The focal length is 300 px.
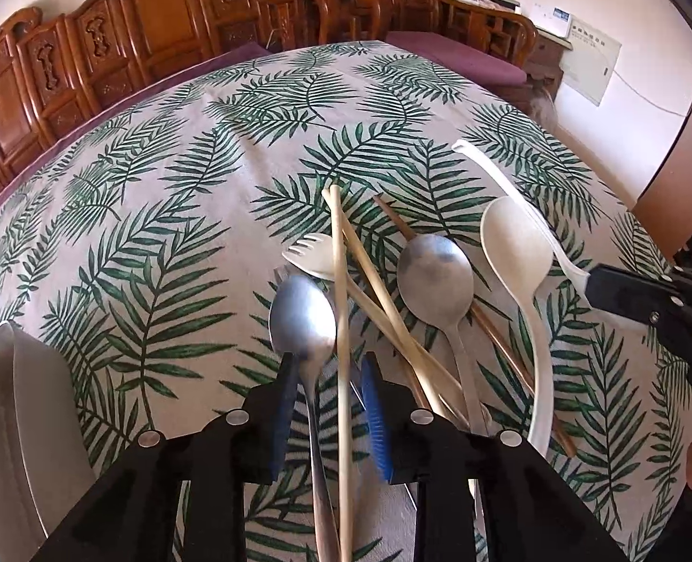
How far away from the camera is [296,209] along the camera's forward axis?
0.192 metres

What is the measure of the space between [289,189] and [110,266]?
14.8 centimetres

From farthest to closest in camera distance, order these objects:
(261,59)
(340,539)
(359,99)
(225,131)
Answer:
(261,59), (359,99), (225,131), (340,539)

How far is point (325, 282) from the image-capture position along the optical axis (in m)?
0.151

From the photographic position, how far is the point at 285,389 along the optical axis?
95 millimetres

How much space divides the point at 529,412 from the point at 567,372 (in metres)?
0.040

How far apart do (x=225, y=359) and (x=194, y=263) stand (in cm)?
6.8

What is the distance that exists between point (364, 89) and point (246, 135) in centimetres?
15.8

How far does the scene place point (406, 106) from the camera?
278 millimetres

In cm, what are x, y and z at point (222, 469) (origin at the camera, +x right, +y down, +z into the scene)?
(-2.9, 4.5, 5.6)

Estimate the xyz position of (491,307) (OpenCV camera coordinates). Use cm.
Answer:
(8.5, 1.5, 15.7)

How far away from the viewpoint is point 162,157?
0.768 feet

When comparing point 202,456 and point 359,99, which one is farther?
point 359,99

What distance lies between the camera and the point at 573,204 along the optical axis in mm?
211

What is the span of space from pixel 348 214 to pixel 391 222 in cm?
2.8

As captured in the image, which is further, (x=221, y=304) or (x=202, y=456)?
(x=221, y=304)

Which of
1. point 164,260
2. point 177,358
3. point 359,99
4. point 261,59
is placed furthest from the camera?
point 261,59

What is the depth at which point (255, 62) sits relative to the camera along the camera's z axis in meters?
0.377

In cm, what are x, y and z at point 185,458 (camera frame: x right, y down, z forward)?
(-4.2, 4.8, 6.0)

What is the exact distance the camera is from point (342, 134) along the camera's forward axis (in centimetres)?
24.2

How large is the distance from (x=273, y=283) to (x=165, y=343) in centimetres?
7.2

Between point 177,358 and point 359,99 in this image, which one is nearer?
point 177,358

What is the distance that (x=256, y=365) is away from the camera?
5.48 inches
